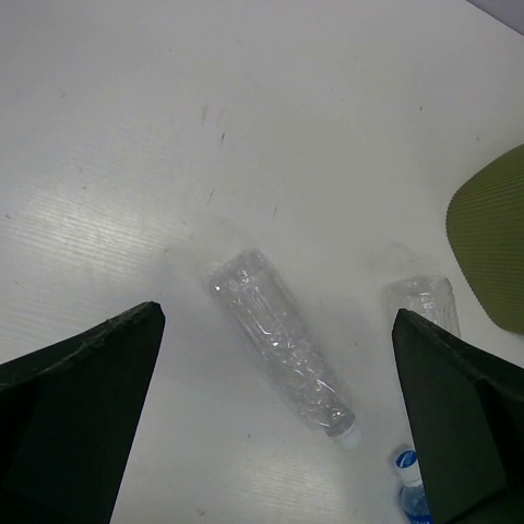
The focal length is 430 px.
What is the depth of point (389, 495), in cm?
46.5
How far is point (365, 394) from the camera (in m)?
0.455
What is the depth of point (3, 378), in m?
0.081
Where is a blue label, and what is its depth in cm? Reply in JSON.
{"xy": [406, 459], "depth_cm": 46.6}
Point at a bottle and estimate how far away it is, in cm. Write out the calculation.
Location: (248, 288)
Edge pixels: (230, 262), (352, 447)
Span in the image = sqrt((352 - 230)^2 + (447 - 262)^2) = 222 px
True span ≈ 23.4 cm
Depth = focal length * true span / span in the image = 430 * 23.4 / 222 = 45.3 cm
